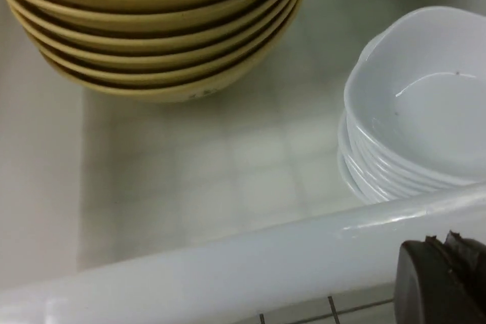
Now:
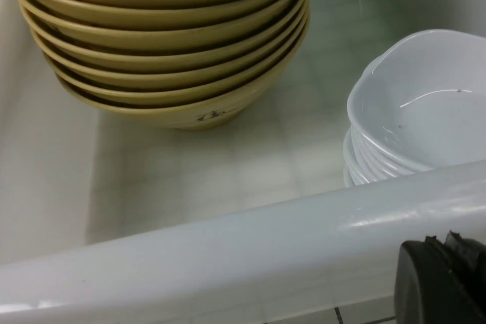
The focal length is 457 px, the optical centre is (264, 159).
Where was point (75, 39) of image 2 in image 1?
[59, 19]
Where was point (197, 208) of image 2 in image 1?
[190, 185]
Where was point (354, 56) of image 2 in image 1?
[350, 20]
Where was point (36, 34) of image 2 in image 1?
[17, 12]
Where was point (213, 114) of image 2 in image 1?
[205, 92]
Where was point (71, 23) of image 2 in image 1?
[53, 4]
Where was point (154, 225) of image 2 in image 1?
[148, 203]
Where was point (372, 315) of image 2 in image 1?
[362, 296]
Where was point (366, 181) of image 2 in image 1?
[360, 173]
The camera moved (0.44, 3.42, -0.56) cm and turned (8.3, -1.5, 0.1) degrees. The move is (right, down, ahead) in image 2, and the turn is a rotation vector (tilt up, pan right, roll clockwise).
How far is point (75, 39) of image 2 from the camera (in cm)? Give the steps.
Same point in image 1: (59, 19)
Lens distortion: small
With the camera's turn undone = (59, 19) rotated by (-8.3, 1.5, -0.1) degrees = (79, 90)
Parallax in y = 90 − 39 = 51 px
Pixels from centre = 90 − 159 = -69 px
Depth = (focal length × move down − pixels from centre × move ahead) ÷ parallax = (457 × 3.42 − (-69) × (-0.56)) ÷ 51 = (1562.94 − 38.64) ÷ 51 = 1524.3 ÷ 51 = 29.9 cm
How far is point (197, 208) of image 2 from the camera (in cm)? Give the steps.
Same point in image 1: (190, 185)
Lens distortion: small
With the camera's turn undone = (190, 185) rotated by (-8.3, 1.5, -0.1) degrees = (201, 252)
Parallax in y = 252 − 208 = 44 px
Pixels from centre = 252 − 159 = 93 px
Depth = (focal length × move down − pixels from centre × move ahead) ÷ parallax = (457 × 3.42 − 93 × (-0.56)) ÷ 44 = (1562.94 − (-52.08)) ÷ 44 = 1615.02 ÷ 44 = 36.7 cm
